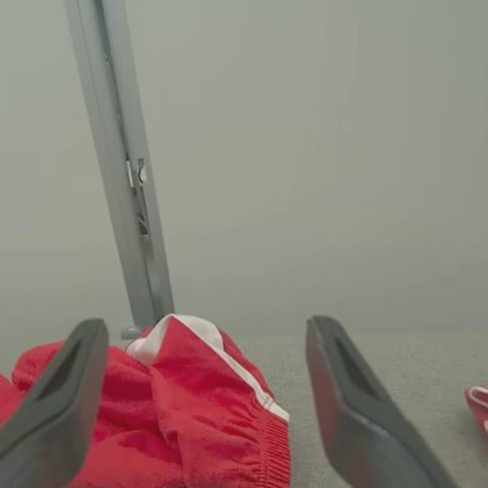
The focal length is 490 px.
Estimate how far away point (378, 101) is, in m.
0.60
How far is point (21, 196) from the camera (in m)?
0.74
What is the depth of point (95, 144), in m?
0.70
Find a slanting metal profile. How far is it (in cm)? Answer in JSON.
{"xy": [122, 188], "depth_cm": 71.5}
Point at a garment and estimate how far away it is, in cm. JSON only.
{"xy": [188, 447], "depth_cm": 21.8}
